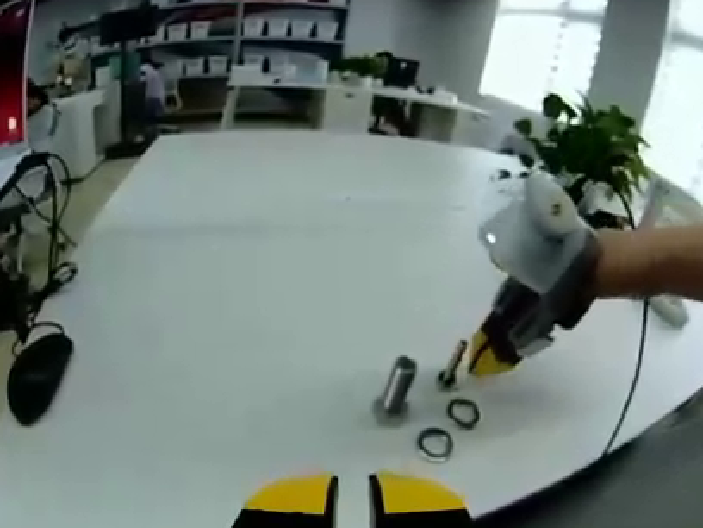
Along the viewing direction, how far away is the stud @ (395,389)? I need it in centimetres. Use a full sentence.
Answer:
Measured from the camera, the stud @ (395,389) is 29.4 cm away.
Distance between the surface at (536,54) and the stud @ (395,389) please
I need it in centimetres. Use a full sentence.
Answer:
The surface at (536,54) and the stud @ (395,389) sit about 484.7 cm from each other.
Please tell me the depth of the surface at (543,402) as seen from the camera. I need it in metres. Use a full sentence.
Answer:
From the lens, the surface at (543,402) is about 0.346 m away.
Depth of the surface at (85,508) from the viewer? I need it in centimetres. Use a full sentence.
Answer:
The camera sees the surface at (85,508) at a depth of 18.6 cm.
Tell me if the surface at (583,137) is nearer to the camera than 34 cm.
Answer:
no
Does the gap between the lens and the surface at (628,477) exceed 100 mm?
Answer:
yes
